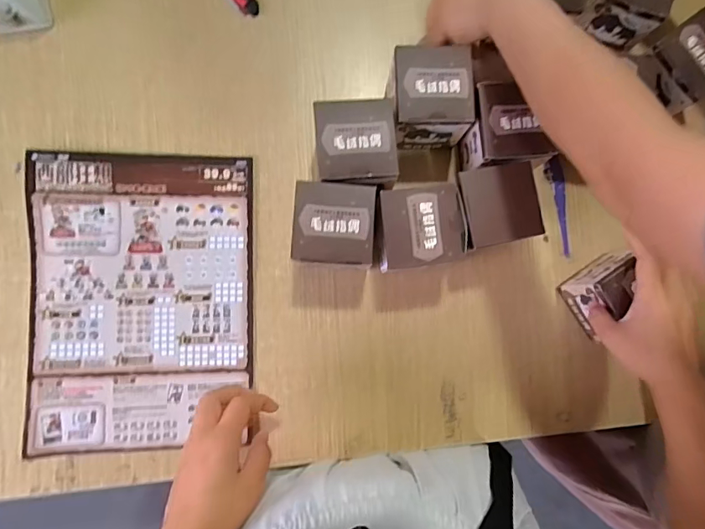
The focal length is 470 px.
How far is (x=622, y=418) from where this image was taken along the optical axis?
19.45 inches

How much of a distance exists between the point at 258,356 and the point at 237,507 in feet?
0.54

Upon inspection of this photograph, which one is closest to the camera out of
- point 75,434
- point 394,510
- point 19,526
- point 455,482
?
point 394,510

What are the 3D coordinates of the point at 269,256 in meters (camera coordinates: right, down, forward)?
(-0.085, -0.009, 0.501)

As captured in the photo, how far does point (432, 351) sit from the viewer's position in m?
0.50

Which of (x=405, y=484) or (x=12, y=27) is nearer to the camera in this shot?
(x=405, y=484)

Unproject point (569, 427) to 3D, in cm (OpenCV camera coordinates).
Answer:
(24.3, 18.2, 49.5)

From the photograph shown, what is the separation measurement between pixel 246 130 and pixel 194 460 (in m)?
0.32

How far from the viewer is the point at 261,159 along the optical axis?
19.92 inches

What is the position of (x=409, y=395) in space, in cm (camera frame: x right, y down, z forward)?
(6.2, 14.1, 49.6)

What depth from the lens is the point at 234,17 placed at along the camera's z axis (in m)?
0.52

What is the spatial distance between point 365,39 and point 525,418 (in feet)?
1.49

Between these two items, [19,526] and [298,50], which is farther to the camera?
[19,526]

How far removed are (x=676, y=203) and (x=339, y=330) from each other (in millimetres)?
337

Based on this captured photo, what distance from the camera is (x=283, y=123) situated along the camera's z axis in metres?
0.51

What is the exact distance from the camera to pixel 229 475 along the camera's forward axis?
36.0 centimetres

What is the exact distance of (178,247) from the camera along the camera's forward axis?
1.643 ft

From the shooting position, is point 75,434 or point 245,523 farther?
point 75,434

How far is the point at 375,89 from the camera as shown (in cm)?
51.5

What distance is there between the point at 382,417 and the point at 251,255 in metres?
0.22

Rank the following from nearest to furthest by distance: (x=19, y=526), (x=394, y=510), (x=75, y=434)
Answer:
(x=394, y=510), (x=75, y=434), (x=19, y=526)

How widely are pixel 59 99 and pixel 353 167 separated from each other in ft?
1.04

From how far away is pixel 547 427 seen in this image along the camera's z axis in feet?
1.62
